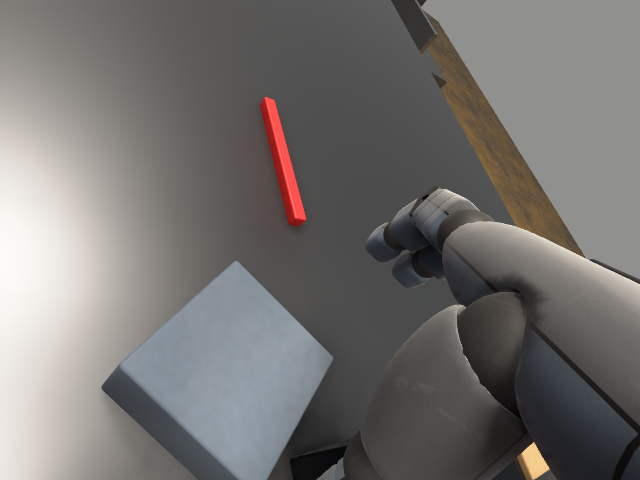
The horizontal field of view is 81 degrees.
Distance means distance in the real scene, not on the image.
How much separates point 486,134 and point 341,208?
4.284 m

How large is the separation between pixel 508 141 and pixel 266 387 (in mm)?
5060

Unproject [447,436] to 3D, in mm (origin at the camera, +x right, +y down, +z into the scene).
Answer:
(22, 35, 66)

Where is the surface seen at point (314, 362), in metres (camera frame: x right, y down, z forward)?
(-0.003, 0.067, 0.206)

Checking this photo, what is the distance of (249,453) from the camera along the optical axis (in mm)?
163

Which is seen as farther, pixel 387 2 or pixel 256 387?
pixel 387 2

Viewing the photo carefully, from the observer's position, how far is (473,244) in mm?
91

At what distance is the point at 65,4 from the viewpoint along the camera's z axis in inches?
11.25

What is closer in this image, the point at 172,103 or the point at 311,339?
the point at 311,339

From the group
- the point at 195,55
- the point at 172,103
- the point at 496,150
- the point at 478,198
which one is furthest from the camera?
the point at 496,150

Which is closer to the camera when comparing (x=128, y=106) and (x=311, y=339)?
(x=311, y=339)

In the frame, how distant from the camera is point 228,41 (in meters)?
0.394

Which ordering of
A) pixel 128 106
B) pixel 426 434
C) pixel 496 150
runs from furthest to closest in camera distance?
pixel 496 150 → pixel 128 106 → pixel 426 434

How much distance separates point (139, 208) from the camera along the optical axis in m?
0.236

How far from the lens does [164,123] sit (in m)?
0.284

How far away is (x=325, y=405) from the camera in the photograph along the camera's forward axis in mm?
243

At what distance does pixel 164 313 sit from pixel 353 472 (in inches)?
6.43

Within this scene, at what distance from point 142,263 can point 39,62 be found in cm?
15.5

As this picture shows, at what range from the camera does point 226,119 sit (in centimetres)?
32.9

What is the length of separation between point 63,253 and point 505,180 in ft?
13.125

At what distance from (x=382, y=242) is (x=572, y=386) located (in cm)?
12.9

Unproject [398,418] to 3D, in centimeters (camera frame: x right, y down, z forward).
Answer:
(1.5, 3.4, 7.2)

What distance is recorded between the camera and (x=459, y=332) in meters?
0.071
